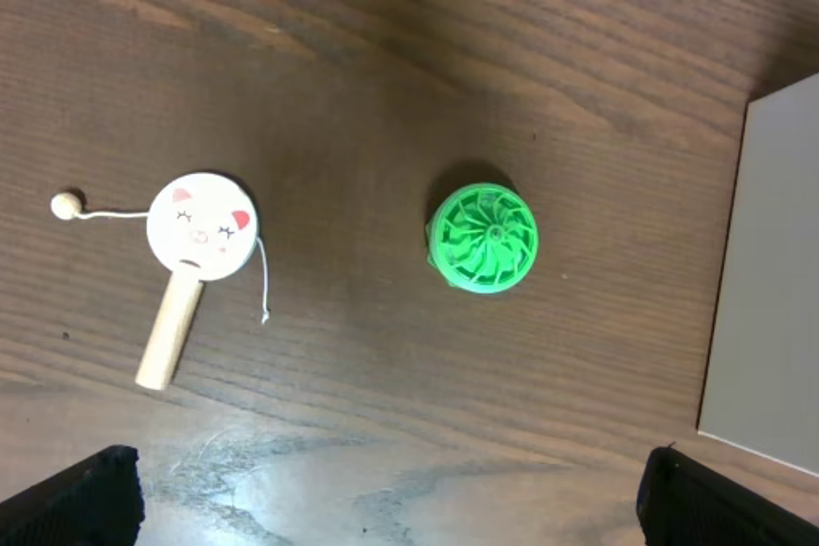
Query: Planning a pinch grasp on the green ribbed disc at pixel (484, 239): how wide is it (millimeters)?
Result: roughly 52 millimeters
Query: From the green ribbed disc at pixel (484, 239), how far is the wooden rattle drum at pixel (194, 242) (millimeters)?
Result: I get 134 millimeters.
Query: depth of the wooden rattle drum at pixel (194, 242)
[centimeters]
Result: It's 24.1 centimeters away.
